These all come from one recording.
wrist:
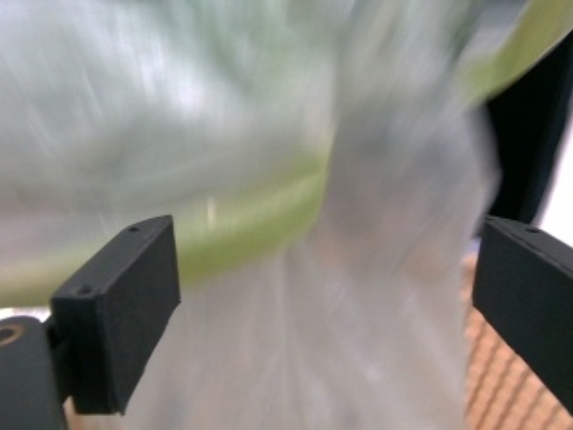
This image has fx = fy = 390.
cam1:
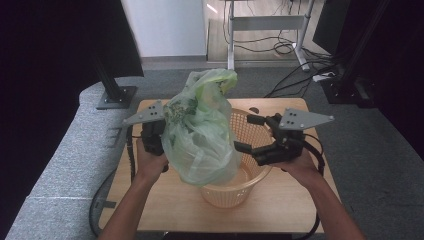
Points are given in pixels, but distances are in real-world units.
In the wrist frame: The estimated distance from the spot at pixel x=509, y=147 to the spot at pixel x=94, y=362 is 159 cm.
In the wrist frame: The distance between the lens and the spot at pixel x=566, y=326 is 7 cm.
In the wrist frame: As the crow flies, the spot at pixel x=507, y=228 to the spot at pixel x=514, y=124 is 150 cm.
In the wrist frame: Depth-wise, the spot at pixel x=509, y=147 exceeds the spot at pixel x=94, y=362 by 132 cm.
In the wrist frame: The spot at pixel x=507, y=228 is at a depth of 9 cm.
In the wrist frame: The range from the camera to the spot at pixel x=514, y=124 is 135 cm.
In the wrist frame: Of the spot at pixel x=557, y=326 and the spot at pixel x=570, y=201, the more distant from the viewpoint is the spot at pixel x=570, y=201.
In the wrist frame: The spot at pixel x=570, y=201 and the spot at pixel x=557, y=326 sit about 195 cm from each other.
